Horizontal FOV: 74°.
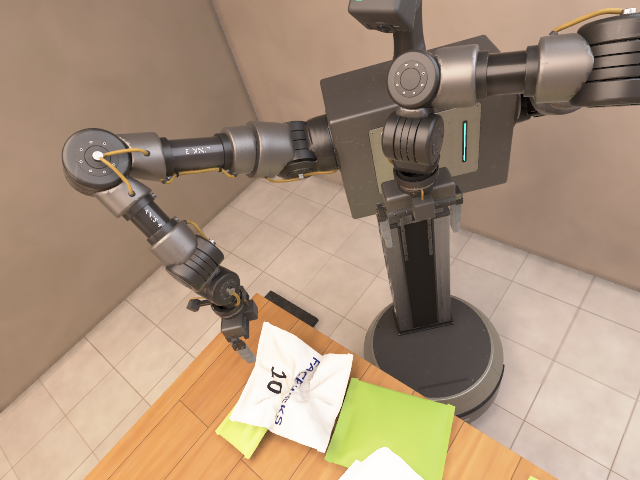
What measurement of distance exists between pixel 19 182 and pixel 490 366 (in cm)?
217.9

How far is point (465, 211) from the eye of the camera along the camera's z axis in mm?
2259

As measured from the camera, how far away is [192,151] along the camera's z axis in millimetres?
769

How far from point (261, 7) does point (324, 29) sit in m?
0.402

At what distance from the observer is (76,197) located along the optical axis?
2.182m

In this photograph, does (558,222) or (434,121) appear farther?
(558,222)

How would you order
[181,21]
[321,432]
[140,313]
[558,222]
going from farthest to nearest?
[140,313]
[181,21]
[558,222]
[321,432]

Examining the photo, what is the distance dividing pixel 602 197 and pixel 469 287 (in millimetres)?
699

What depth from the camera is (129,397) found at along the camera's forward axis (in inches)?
85.01

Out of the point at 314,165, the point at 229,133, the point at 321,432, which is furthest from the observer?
the point at 321,432

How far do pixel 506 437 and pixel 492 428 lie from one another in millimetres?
56

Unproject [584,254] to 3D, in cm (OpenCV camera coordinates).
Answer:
(121.1, 6.6, 195.7)

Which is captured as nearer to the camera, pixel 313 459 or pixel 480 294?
pixel 313 459

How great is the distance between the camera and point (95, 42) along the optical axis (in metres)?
2.000

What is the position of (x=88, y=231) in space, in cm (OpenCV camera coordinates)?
(-124.2, -4.6, 229.3)

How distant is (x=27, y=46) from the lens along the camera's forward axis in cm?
180.9

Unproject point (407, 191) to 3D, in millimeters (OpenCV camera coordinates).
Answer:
(136, -76, 666)

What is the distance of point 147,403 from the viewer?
2.113 meters

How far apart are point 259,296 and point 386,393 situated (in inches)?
21.66

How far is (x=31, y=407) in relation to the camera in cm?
225.6

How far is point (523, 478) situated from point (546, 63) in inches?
34.99

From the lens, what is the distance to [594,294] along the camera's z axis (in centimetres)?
195.1

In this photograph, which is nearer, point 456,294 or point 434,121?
point 434,121
